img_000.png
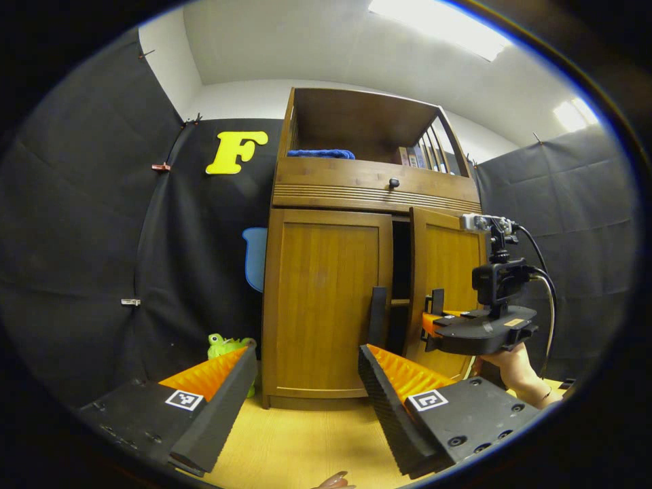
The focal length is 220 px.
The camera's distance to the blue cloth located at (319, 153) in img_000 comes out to 57 cm.
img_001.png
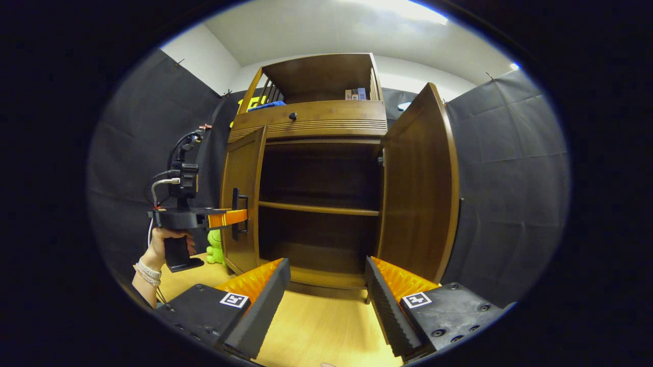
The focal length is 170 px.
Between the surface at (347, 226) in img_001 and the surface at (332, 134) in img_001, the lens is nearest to the surface at (332, 134) in img_001.
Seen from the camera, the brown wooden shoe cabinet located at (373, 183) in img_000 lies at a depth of 50 cm.
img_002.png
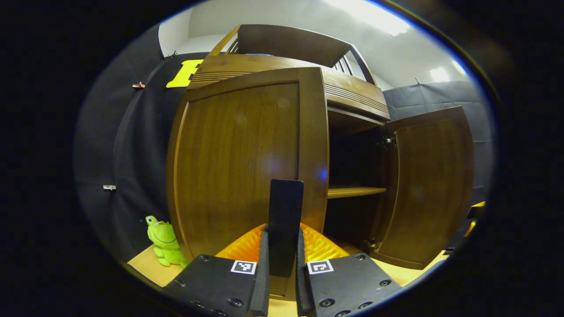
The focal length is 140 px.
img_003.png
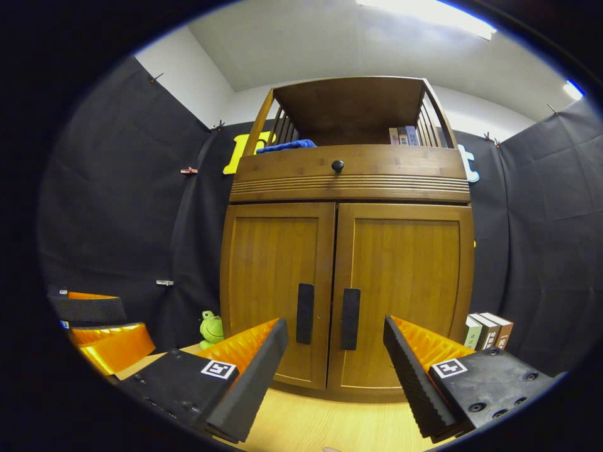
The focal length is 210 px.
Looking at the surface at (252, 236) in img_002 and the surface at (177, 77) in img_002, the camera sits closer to the surface at (252, 236) in img_002.
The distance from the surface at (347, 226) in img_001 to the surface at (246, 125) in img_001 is 71 cm.
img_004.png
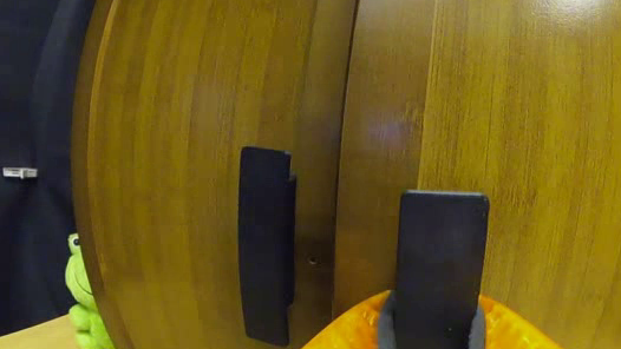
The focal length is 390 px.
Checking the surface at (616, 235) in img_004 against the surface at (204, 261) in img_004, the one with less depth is the surface at (616, 235) in img_004.
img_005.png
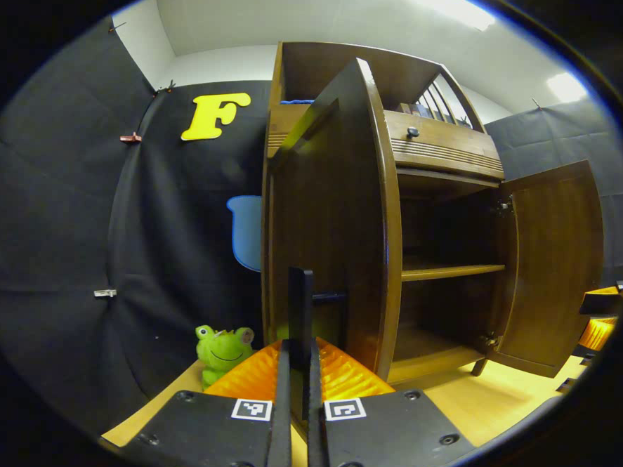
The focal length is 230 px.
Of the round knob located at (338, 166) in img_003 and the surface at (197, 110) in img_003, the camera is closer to the round knob located at (338, 166) in img_003.
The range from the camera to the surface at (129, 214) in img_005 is 68 cm.
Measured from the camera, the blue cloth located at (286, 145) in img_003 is 52 cm away.
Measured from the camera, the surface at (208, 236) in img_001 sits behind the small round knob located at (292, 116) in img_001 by 9 cm.
